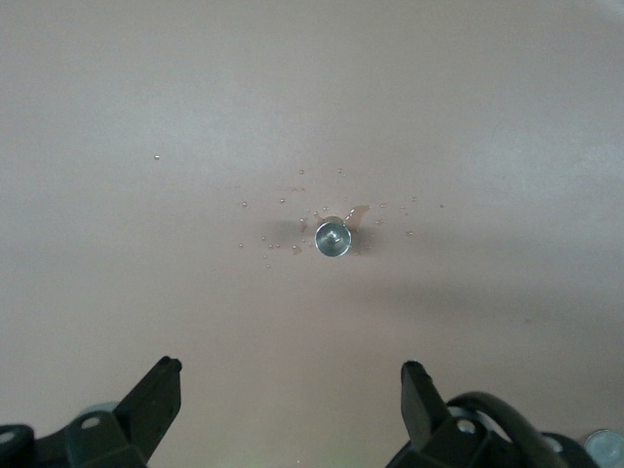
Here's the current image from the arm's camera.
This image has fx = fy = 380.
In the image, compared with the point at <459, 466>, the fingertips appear higher.
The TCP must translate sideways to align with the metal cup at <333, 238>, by 3.5cm right.
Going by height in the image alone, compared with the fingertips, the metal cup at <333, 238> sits higher.
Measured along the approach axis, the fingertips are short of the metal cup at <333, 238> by 35.5cm.
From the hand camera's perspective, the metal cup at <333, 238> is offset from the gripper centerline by 3.1cm up.
